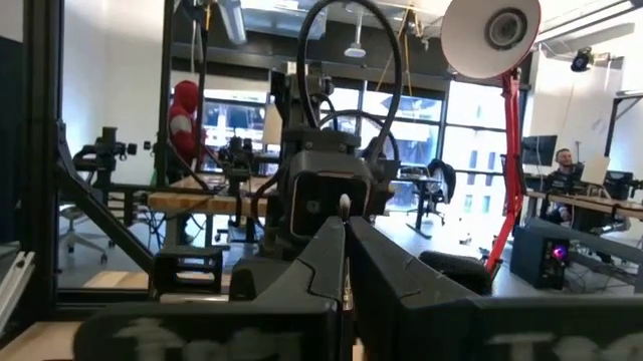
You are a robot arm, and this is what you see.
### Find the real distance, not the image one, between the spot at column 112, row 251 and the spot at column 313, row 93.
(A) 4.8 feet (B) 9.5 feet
B

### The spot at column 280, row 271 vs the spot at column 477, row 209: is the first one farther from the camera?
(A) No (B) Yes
A

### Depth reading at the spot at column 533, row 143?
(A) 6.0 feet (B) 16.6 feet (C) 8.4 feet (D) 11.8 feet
D

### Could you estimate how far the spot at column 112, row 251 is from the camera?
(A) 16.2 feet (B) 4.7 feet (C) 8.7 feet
C

